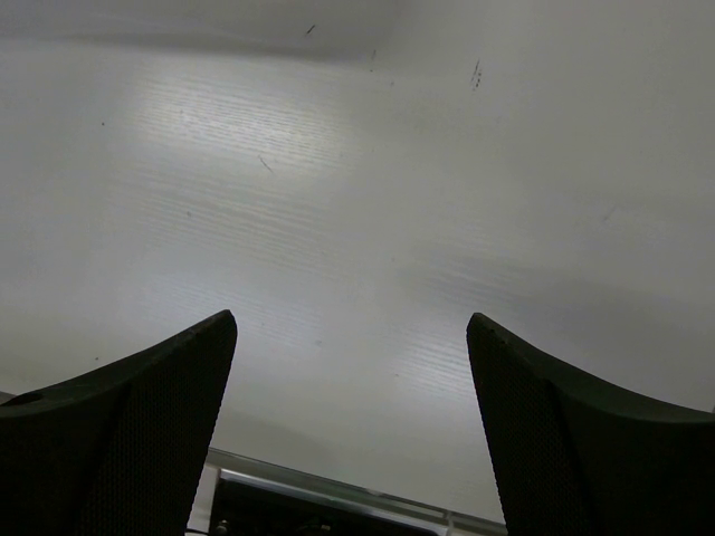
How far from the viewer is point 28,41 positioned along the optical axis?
0.319 metres

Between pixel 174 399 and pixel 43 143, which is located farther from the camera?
pixel 43 143

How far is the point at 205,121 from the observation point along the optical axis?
319 millimetres

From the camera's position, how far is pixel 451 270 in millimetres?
323

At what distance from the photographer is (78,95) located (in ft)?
1.063

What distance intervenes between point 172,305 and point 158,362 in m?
0.278

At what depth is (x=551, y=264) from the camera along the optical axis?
0.314m

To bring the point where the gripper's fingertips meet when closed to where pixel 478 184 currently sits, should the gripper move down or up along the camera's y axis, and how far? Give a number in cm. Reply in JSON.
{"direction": "up", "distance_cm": 7.5}

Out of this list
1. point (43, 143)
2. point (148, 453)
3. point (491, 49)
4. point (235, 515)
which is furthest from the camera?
point (235, 515)

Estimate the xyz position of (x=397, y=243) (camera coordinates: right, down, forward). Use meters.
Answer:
(0.022, -0.015, 0.323)

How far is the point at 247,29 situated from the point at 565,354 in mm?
328

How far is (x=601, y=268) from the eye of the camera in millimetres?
311

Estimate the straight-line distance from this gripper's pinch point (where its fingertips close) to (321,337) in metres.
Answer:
0.201

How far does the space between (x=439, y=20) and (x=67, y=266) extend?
0.342 m

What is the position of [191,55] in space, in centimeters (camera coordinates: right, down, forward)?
(-12.5, -14.9, 31.0)

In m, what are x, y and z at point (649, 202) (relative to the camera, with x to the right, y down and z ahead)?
(0.194, -0.043, 0.298)

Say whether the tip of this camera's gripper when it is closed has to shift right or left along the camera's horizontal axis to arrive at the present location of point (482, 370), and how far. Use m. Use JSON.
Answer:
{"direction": "right", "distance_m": 0.040}

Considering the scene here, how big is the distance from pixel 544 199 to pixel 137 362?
28.0cm

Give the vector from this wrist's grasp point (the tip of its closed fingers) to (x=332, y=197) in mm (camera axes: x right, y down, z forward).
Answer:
(-20, -69, 172)

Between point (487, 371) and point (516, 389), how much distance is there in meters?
0.024

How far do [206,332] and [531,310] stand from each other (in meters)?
0.260

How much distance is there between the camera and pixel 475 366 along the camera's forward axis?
0.138 metres

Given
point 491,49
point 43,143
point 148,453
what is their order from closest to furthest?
point 148,453 → point 491,49 → point 43,143

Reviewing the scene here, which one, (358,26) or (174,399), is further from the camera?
(358,26)

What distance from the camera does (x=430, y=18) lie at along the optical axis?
289 mm

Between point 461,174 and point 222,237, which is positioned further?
point 222,237

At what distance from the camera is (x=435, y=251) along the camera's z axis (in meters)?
0.321
